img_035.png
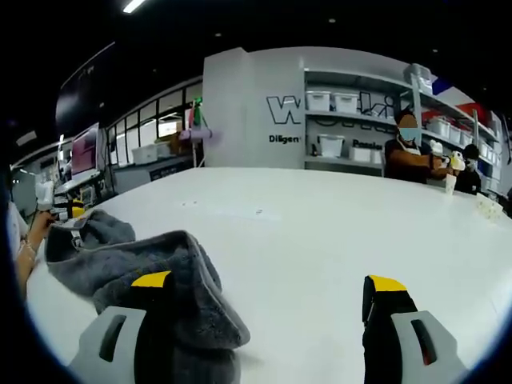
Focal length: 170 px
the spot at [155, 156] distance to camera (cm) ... 198
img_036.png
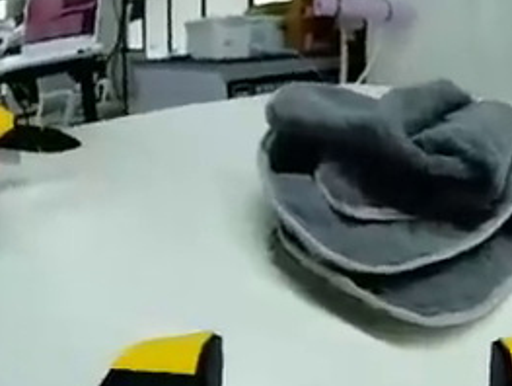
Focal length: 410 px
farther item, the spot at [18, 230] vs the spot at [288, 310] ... spot at [18, 230]
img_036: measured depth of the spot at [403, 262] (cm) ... 20
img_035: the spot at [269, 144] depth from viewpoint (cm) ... 257
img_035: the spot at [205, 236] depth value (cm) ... 30
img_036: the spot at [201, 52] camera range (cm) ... 246
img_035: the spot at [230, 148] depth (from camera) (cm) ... 263
